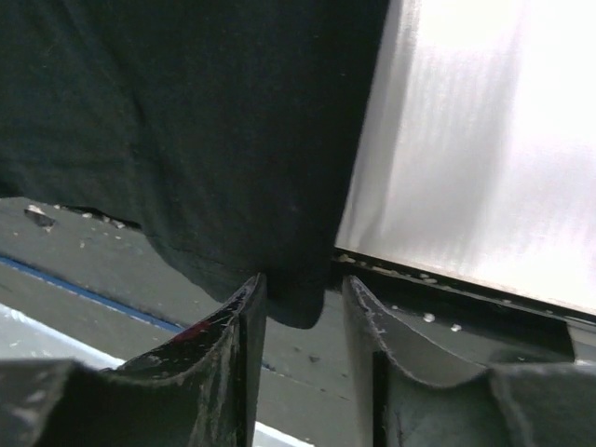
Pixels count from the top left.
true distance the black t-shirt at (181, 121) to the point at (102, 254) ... 12 cm
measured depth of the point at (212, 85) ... 14 cm
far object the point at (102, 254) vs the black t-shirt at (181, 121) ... the point at (102, 254)
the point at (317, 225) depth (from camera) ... 14 cm
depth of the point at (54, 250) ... 25 cm
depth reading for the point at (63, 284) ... 27 cm
